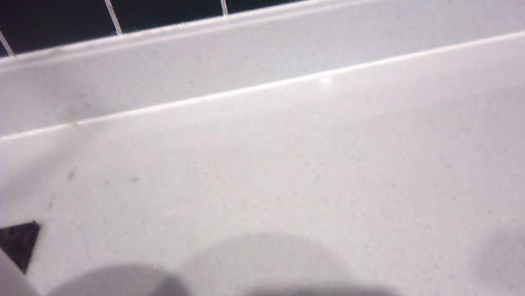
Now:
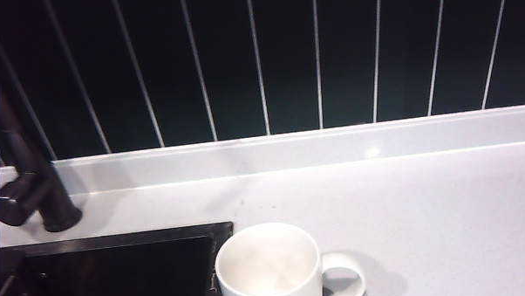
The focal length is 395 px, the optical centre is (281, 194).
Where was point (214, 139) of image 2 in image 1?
[8, 51]
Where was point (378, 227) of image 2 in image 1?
[349, 207]
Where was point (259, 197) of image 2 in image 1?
[109, 162]
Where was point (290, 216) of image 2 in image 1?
[166, 196]
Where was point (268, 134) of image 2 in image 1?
[117, 31]
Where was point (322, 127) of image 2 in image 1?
[226, 12]
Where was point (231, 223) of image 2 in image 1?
[35, 227]
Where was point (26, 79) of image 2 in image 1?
out of view
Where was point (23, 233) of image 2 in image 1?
out of view
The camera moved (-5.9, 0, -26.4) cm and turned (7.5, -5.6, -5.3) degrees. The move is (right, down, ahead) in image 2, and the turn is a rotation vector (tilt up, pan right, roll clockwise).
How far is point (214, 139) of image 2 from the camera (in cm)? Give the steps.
Match in image 1: (8, 51)
Lens distortion: small
Without the rotation = (8, 51) rotated by (-7.5, 5.6, 5.3) degrees = (81, 93)
Parallax in x = 81 − 214 = -133 px
Pixels from centre = 81 − 281 = -200 px
Depth = (focal length × move right − pixels from centre × move ahead) ÷ parallax = (395 × (-5.9) − (-200) × (-26.4)) ÷ (-133) = (-2330.5 − 5280) ÷ (-133) = -7610.5 ÷ (-133) = 57.2 cm
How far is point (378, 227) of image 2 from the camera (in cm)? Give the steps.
Match in image 1: (349, 207)
Lens distortion: small
Without the rotation = (349, 207) rotated by (-7.5, 5.6, 5.3) degrees = (387, 268)
Parallax in y = 268 − 227 = 41 px
Pixels from centre = 268 − 194 = 74 px
Depth = (focal length × move down − pixels from centre × move ahead) ÷ parallax = (395 × 0 − 74 × (-26.4)) ÷ 41 = (0 − (-1953.6)) ÷ 41 = 1953.6 ÷ 41 = 47.6 cm
